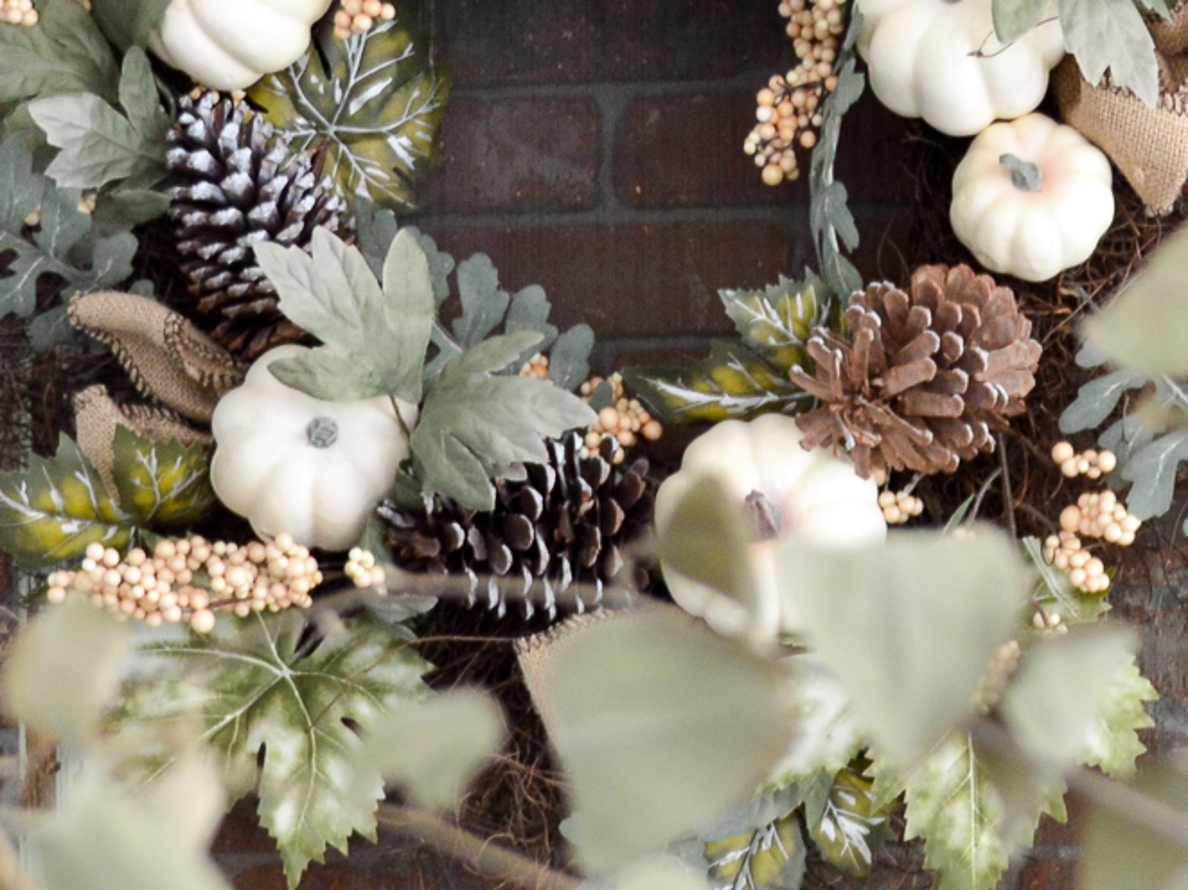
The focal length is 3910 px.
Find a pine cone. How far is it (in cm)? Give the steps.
Location: (234, 218)
Endpoints: (227, 349), (239, 101)
Apparent span = √((239 − 227)² + (349 − 101)²) = 248 px
True span ≈ 11.3 cm
Distance from the camera = focal length × true span / apparent span = 3910 × 11.3 / 248 = 178.2 cm
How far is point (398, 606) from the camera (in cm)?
178.4
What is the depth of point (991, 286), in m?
1.74
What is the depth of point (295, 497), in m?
1.75
